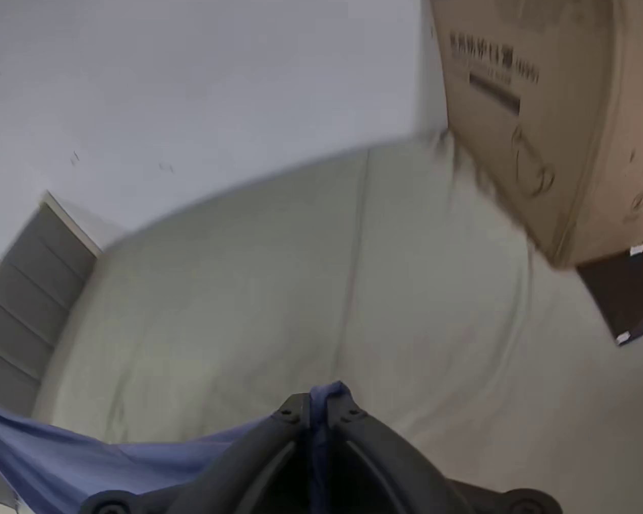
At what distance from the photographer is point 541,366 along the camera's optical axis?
1.036 feet

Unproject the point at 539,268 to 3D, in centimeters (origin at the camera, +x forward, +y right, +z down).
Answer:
(41.7, 38.5, 1.4)

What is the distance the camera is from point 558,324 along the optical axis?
1.128 ft

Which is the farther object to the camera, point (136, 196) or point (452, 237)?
point (136, 196)

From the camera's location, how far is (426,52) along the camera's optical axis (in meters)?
0.662

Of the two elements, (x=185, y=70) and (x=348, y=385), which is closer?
(x=348, y=385)

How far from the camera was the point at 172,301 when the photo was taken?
2.111 feet

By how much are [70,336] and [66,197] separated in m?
0.585

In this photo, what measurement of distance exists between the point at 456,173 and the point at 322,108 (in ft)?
1.388

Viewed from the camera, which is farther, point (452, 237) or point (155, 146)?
point (155, 146)

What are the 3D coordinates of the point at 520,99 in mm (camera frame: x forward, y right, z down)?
(385, 350, -284)

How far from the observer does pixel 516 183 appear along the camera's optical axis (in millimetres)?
491

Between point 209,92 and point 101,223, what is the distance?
0.749 m

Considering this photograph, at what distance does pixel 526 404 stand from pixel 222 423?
1.518 ft

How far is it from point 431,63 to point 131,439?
1.190 meters

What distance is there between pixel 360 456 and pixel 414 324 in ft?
1.285

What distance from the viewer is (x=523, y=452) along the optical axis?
25.1 cm

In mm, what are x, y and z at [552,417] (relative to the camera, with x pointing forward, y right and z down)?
(264, 313, 207)

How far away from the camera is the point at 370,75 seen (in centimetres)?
71.8

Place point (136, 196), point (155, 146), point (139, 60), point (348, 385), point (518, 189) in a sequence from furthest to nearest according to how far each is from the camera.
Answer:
point (136, 196)
point (155, 146)
point (139, 60)
point (518, 189)
point (348, 385)

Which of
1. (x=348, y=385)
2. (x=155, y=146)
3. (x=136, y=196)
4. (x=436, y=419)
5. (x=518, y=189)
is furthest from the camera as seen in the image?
(x=136, y=196)

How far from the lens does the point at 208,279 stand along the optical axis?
2.148ft

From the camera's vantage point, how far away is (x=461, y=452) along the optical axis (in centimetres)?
28.2
